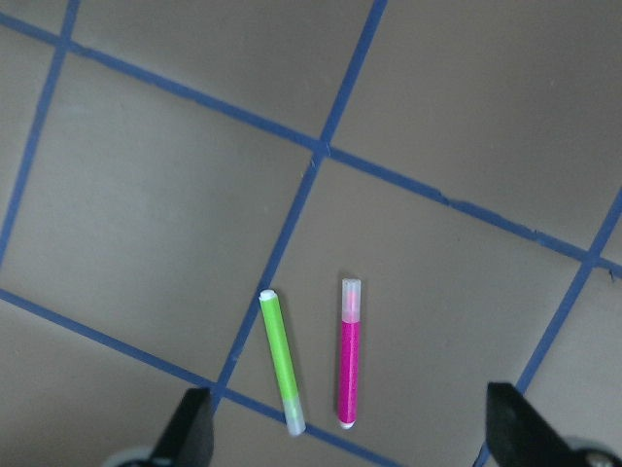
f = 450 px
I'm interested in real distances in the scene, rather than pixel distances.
**Question:** What's the spatial distance between the spot at [40, 273] and the spot at [87, 198]? A rough figure will do.
**Answer:** 9 centimetres.

**Question:** How far does the spot at [285, 248] lie from the point of view of this shot? A rough figure will do.
**Answer:** 39 centimetres.

**Question:** Please report the distance between the lens and the spot at [583, 184]. A rough figure will do.
**Answer:** 36 centimetres.

**Question:** Distance of the spot at [487, 197] relative to the spot at [583, 184]? A rough figure will do.
**Answer:** 8 centimetres.

**Question:** Checking: how far is the spot at [64, 244] from my camera right now? A rough figure will do.
**Answer:** 41 centimetres.

**Question:** Depth of the spot at [487, 197] from the viewer? A rough figure will do.
**Answer:** 37 centimetres.

**Question:** From this vantage point, how far off is the spot at [216, 218]? A rough figure will do.
**Answer:** 40 centimetres.

